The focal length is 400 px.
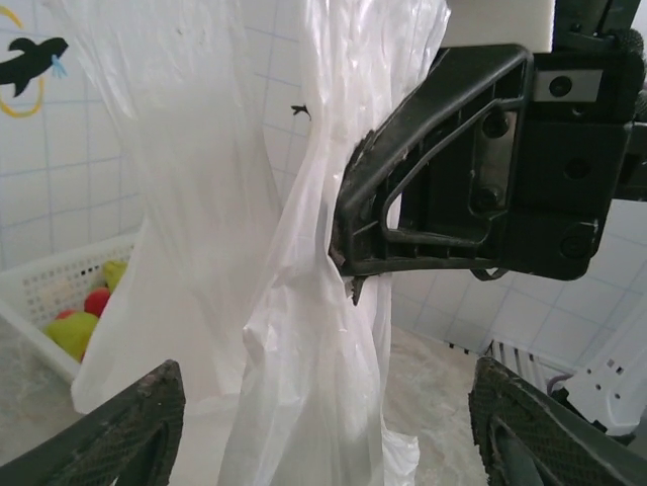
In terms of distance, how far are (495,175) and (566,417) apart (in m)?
0.071

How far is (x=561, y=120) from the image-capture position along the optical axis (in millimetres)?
116

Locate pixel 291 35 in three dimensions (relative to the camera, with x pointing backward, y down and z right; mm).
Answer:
(-723, -383, -56)

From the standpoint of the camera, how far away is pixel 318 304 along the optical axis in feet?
0.265

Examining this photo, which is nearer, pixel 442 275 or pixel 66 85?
pixel 66 85

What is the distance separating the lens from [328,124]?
7.1 centimetres

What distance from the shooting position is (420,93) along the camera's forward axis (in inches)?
3.66

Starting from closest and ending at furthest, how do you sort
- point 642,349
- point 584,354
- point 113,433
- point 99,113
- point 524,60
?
1. point 113,433
2. point 524,60
3. point 642,349
4. point 99,113
5. point 584,354

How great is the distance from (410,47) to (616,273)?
785 mm

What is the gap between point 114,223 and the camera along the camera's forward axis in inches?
29.44

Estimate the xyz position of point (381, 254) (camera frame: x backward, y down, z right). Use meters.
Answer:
(-0.087, 0.002, 0.013)

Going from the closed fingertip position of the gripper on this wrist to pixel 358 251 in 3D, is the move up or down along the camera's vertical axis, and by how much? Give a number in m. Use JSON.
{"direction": "up", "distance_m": 0.032}

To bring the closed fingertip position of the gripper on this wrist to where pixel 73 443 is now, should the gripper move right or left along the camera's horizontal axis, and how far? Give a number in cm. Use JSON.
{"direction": "left", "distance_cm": 3.9}

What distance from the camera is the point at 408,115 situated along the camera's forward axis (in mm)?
87

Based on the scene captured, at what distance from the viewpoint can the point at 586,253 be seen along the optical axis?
120 mm

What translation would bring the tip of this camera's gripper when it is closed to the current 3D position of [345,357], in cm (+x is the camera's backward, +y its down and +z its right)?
(0.9, -0.8, 0.4)

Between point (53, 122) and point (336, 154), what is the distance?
2.127 feet

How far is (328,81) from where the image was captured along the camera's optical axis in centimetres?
7.1

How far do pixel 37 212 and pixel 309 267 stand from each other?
2.199 ft

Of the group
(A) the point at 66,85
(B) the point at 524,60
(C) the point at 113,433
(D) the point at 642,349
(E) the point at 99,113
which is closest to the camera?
(C) the point at 113,433

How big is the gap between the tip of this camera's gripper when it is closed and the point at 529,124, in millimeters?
94

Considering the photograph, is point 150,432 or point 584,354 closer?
point 150,432

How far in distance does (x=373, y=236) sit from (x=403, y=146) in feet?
0.064

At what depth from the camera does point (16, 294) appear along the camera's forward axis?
489 mm

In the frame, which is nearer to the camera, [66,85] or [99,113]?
[66,85]

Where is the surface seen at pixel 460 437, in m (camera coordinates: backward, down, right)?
(-0.556, 0.272, 0.195)

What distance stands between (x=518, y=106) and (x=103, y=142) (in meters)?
0.708
